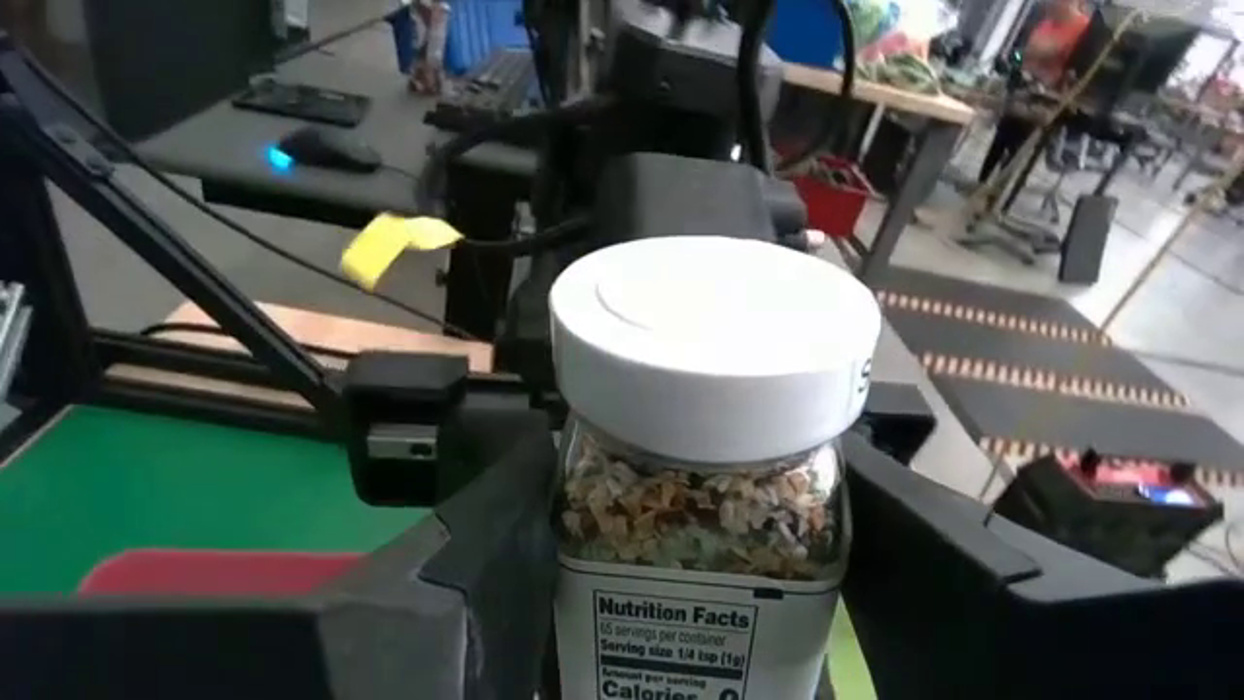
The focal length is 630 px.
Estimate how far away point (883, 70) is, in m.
2.165
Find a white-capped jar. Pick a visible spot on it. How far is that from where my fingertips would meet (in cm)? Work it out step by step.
Where the fingertips would meet: at (690, 462), depth ≈ 10.9 cm
White-capped jar: at (720, 329), depth ≈ 7.4 cm
Ahead = object depth - fingertip depth = 7.4 - 10.9 = -3.5 cm
Right of the fingertips ≈ 0.0 cm
Down from the fingertips ≈ -2.1 cm
Straight-line distance = √(ahead² + right² + down²) = √((-3.5)² + 0.0² + (-2.1)²) = 4.1 cm
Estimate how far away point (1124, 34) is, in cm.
347.9
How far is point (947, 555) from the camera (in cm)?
6.8
